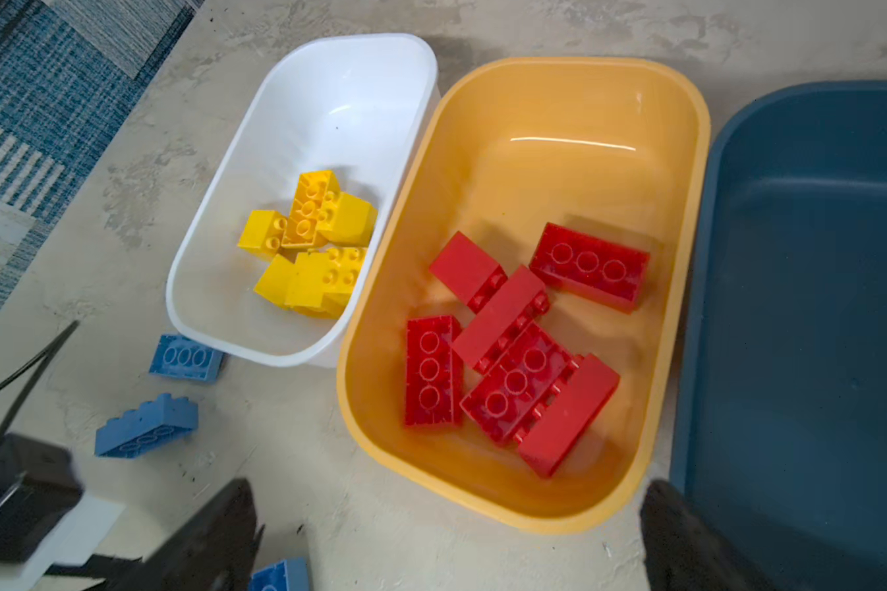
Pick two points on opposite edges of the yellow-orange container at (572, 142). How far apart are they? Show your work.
True size ≈ 24.7 cm
Opposite edges: (475, 509), (566, 58)
Size in pixels = √((566 - 475)² + (509 - 58)²) = 460 px
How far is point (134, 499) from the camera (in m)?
0.339
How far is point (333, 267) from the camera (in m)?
0.311
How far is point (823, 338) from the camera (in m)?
0.234
